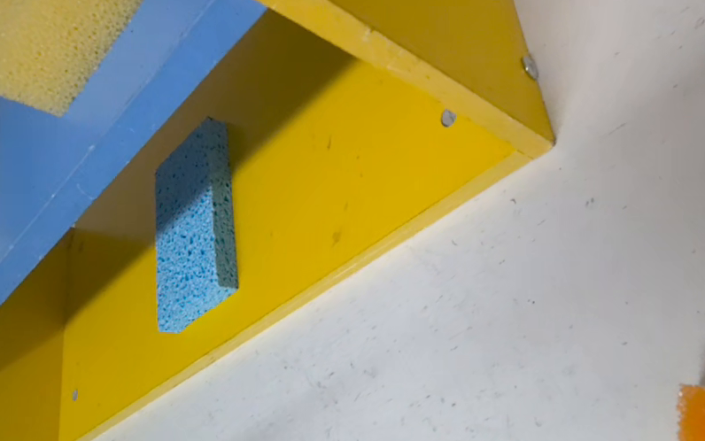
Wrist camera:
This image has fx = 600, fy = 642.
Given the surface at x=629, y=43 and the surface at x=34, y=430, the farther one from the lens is the surface at x=34, y=430.
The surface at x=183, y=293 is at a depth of 41.5 centimeters.
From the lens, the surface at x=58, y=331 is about 60.2 centimeters away.
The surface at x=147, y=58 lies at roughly 19.5 centimeters from the camera.
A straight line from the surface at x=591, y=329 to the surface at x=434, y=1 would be 12.9 centimeters long.
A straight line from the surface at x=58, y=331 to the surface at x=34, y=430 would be 8.3 centimeters long.
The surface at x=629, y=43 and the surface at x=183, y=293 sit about 30.7 centimeters from each other.
